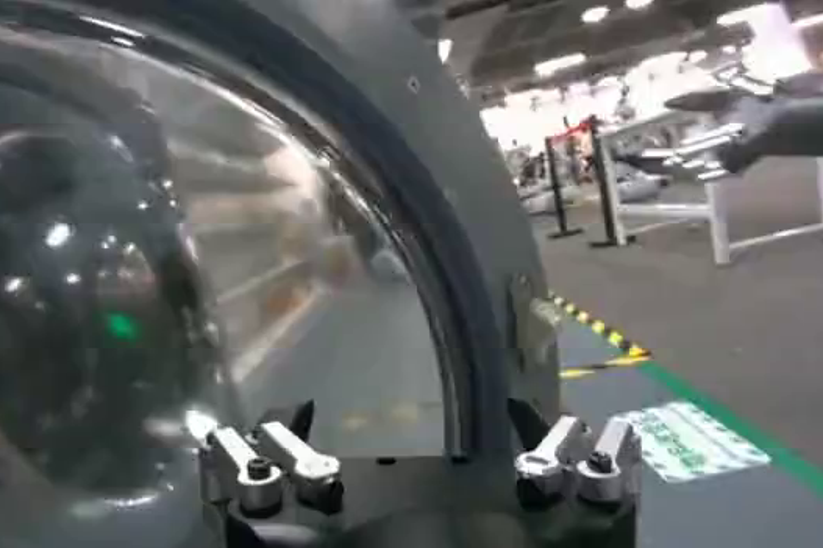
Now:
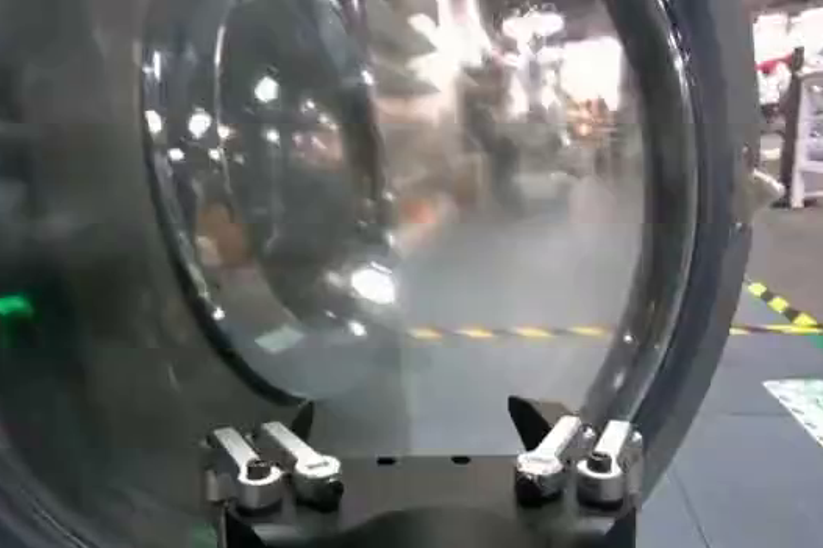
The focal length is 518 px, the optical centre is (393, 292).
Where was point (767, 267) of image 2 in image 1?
[604, 305]
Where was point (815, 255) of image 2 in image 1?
[639, 286]
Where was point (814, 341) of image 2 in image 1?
[644, 369]
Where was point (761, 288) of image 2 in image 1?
[600, 325]
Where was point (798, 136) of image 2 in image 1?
[608, 185]
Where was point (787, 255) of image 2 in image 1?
[619, 290]
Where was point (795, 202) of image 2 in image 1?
[620, 239]
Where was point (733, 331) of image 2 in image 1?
[578, 374]
